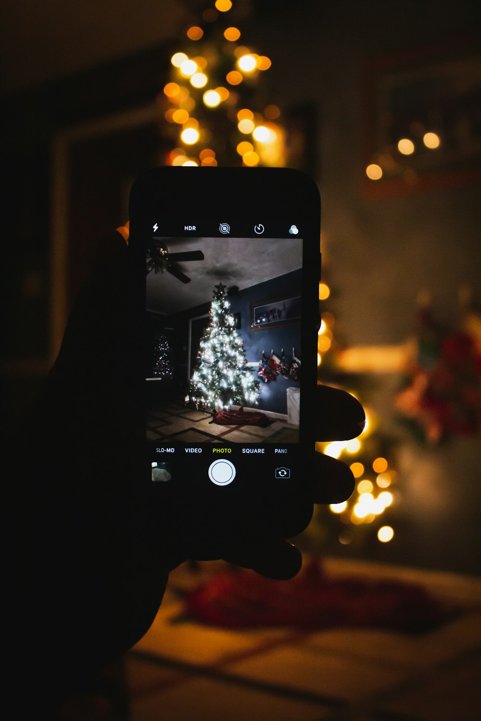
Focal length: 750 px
- Planning a pinch grasp: is the smartphone narrower than the 6 in finger gap? Format: JSON
- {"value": true}
- Depth reading at the smartphone? Report lengths in inches. Format: JSON
- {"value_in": 10.9}
